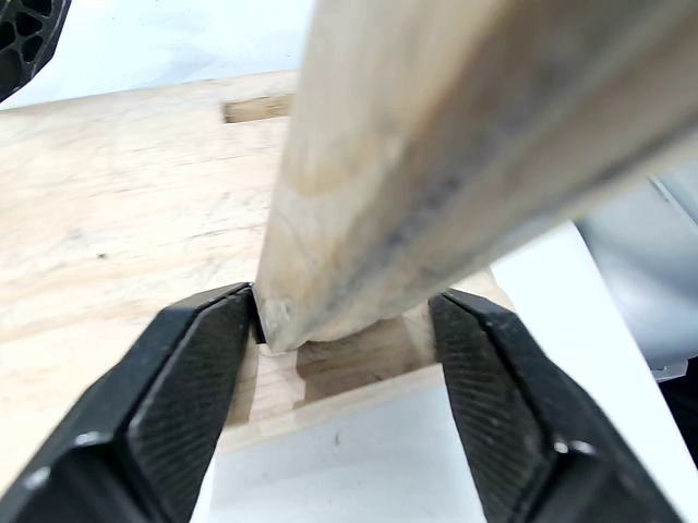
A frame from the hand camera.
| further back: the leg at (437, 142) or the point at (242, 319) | The point at (242, 319). |
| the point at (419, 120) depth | 7 centimetres. |
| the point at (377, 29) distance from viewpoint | 7 centimetres. |
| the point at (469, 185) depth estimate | 8 centimetres. |
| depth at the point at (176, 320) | 7 centimetres. |
